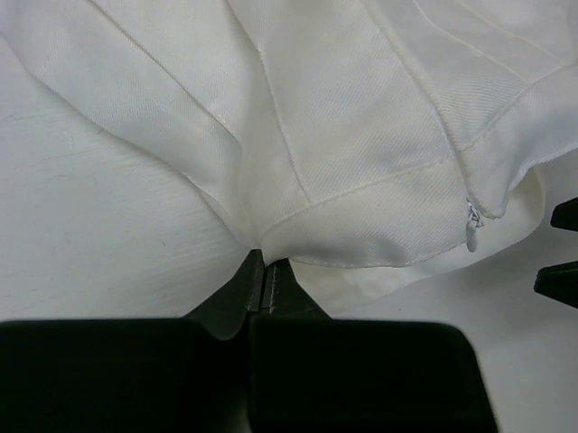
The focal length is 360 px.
Straight-line distance, the clothing at (343, 135) to the point at (422, 251)? -> 54 mm.
Less than 70 mm between the lens and the point at (321, 120)? -> Nope.
Is the point at (365, 53) farther from the camera than the point at (179, 261), or is it the other way around? -> The point at (179, 261).
Is the clothing at (343, 135) less than 80 mm out from the lens? -> Nope.
Give the 3D distance separating the point at (48, 230) and the point at (179, 261). -> 72 mm.
